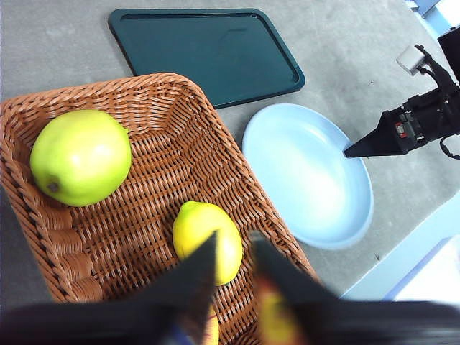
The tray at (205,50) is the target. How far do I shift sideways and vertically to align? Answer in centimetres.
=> 4.3 centimetres left, then 7.1 centimetres up
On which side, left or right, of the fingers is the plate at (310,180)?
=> right
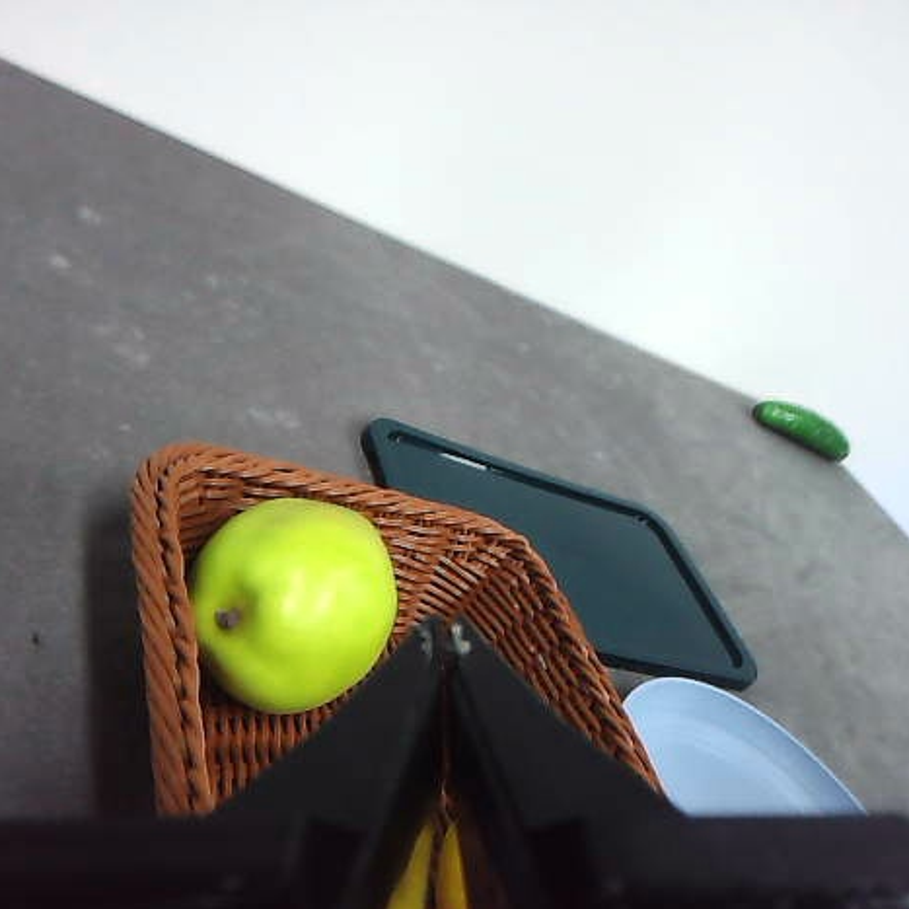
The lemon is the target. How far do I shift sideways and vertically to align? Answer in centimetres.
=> 0.4 centimetres left, then 1.1 centimetres down
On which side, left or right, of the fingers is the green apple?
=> left
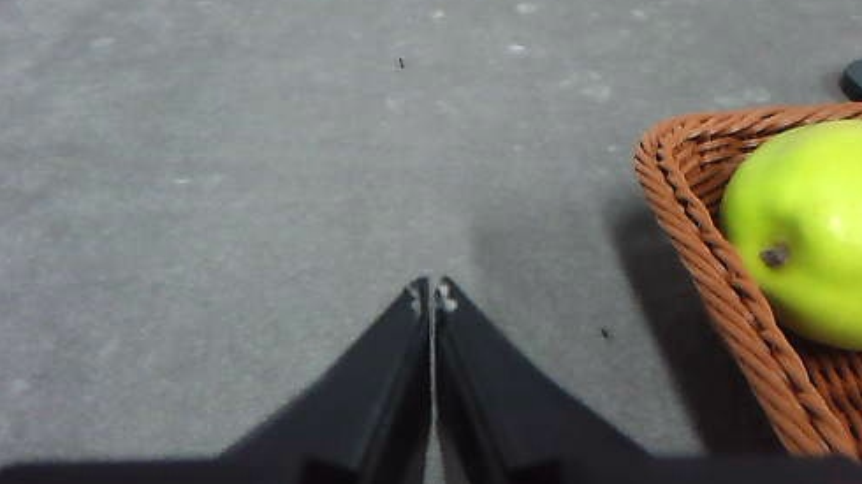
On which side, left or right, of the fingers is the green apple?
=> right
